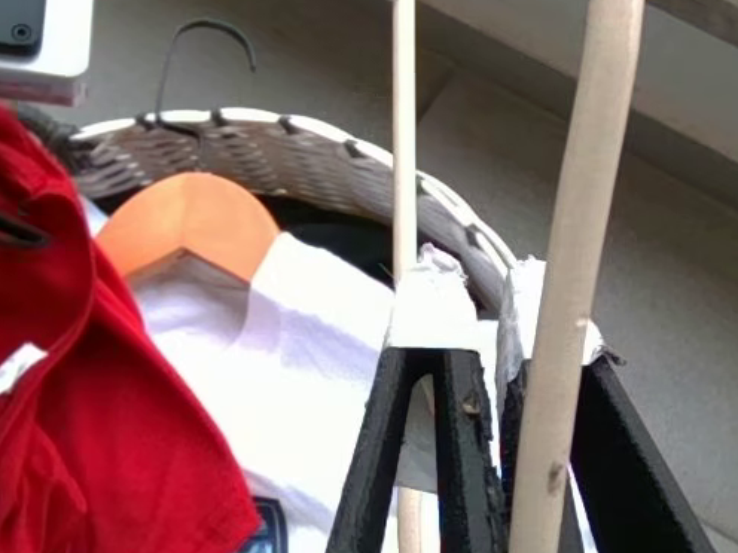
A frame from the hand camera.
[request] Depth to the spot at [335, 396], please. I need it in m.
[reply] 0.451
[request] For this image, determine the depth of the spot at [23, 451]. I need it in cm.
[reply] 41.2
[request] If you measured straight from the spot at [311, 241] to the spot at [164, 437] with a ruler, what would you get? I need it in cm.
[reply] 13.7
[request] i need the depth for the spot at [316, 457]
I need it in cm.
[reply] 42.9
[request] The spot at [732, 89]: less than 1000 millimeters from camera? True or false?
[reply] true
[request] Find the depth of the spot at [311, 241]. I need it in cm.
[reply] 51.9
